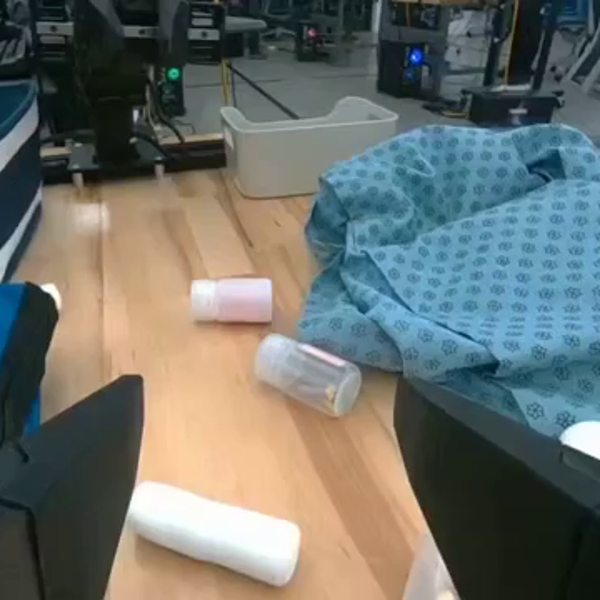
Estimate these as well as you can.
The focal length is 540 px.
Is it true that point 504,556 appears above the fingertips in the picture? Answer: No.
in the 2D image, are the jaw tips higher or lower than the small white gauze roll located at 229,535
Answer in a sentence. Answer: In the 2D image, the jaw tips appear higher than the small white gauze roll located at 229,535.
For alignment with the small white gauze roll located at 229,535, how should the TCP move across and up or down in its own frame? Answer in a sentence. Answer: To center the small white gauze roll located at 229,535 on the tool axis, the gripper moves 1.0 cm to the left and 12.0 cm down.
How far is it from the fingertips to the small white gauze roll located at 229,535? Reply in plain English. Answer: Straight-line range from the fingertips to the small white gauze roll located at 229,535: 14.9 cm.
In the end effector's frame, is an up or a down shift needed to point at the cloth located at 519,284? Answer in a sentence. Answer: In the gripper's own frame, pointing straight at the cloth located at 519,284 requires the gripper to move down.
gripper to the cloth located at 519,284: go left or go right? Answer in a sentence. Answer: The cloth located at 519,284 lies to the gripper's right.
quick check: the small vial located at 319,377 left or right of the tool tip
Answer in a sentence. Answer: The side of the gripper that the small vial located at 319,377 is on is the right.
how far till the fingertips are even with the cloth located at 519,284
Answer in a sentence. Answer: The forward distance from the fingertips along the gripper's axis to the cloth located at 519,284 is 25.2 cm.
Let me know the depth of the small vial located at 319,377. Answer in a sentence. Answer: The small vial located at 319,377 lies at roughly 31.8 cm from the camera.
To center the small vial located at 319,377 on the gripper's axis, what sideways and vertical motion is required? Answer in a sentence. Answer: The sideways and vertical offset from the gripper's axis to the small vial located at 319,377 is 4.3 cm to the right and 9.7 cm down.
